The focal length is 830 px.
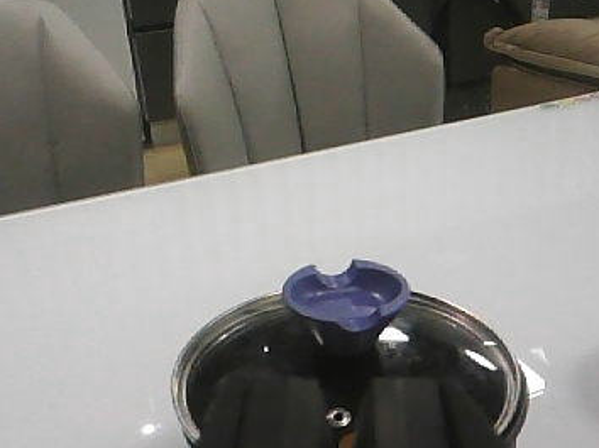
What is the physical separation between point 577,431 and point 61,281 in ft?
1.485

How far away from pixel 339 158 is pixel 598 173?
0.290 meters

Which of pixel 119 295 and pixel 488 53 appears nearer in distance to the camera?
pixel 119 295

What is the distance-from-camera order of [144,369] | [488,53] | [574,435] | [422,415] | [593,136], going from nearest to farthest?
[422,415] → [574,435] → [144,369] → [593,136] → [488,53]

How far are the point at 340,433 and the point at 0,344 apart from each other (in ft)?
1.207

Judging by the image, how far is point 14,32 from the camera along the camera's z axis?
1.238 meters

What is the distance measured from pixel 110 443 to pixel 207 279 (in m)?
0.217

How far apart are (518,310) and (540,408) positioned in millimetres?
126

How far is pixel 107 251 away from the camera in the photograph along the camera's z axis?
30.93 inches

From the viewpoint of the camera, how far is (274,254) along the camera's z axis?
75.2 centimetres

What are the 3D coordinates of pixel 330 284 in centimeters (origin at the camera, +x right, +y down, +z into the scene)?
(1.6, 3.1, 41.4)

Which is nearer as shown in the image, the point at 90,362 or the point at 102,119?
the point at 90,362

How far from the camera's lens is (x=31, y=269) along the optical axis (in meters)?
0.760

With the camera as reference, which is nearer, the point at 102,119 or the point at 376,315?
the point at 376,315

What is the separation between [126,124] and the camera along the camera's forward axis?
4.008 ft

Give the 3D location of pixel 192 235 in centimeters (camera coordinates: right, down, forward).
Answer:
(-10.3, 1.1, 80.0)

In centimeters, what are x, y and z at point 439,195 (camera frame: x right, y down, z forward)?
(14.4, -3.0, 85.0)

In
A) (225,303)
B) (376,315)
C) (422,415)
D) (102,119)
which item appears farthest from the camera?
(102,119)

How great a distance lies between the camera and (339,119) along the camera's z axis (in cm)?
141.7

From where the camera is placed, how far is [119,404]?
56.1 cm

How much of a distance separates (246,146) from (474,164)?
523 millimetres

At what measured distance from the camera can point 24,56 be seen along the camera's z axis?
1239 millimetres

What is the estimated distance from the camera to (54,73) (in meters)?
1.236
